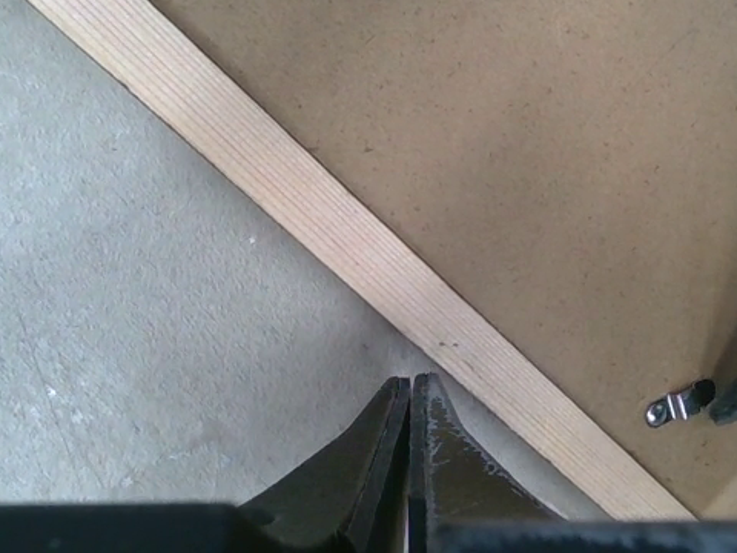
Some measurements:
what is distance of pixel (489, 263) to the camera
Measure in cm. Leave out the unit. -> 15.5
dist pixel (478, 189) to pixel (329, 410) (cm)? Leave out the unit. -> 6.4
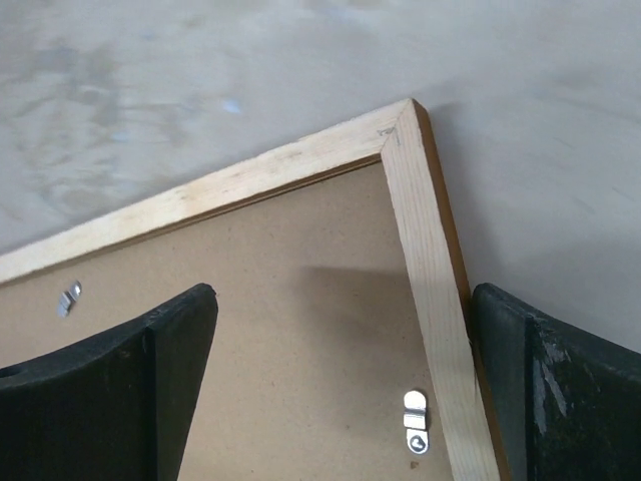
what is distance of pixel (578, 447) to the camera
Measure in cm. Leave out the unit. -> 7.8
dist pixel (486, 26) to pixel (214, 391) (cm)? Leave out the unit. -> 19.1
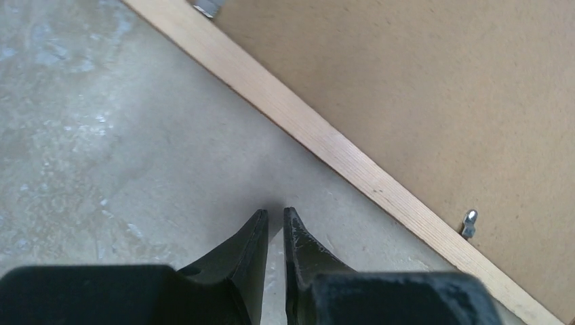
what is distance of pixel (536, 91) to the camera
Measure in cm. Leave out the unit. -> 16.2
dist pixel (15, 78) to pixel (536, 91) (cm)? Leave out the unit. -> 25.5
